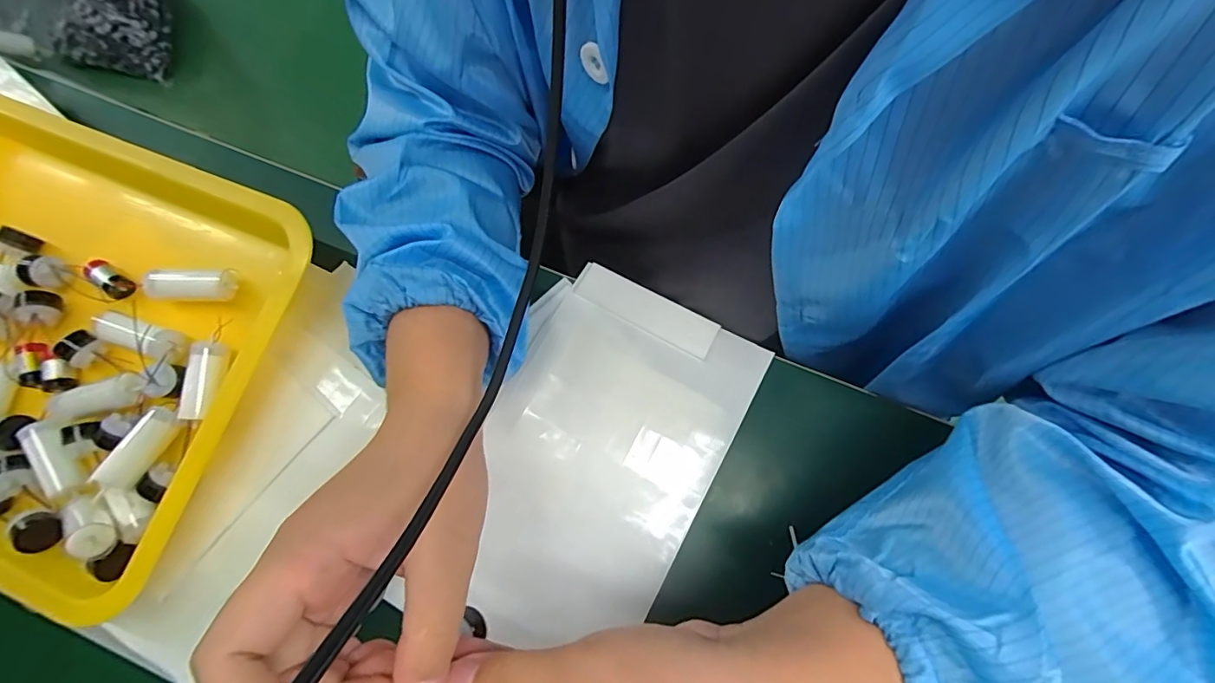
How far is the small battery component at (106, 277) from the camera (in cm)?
33.3
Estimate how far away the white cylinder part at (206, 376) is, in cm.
31.0
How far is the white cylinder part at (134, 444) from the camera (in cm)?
29.8
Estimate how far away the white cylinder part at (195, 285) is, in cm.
32.4
